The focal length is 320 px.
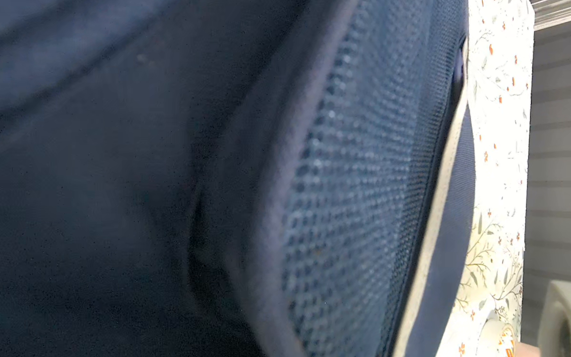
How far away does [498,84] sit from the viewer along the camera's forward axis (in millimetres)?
451

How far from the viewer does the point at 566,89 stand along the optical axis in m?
0.557

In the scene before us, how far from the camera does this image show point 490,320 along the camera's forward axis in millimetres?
424

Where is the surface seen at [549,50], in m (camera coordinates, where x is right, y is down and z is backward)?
(0.561, -0.256, -0.595)

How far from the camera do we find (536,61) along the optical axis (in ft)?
2.013

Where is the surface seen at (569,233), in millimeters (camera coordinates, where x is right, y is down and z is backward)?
(538, 98, -518)

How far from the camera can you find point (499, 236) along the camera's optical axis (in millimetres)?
455

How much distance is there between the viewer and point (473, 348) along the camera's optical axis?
15.56 inches

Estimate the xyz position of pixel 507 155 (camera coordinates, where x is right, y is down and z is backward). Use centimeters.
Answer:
(36.6, -3.6, -47.3)

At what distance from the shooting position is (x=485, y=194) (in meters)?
0.423

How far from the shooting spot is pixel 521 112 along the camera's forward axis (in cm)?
52.0

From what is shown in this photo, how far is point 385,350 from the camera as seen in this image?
101mm
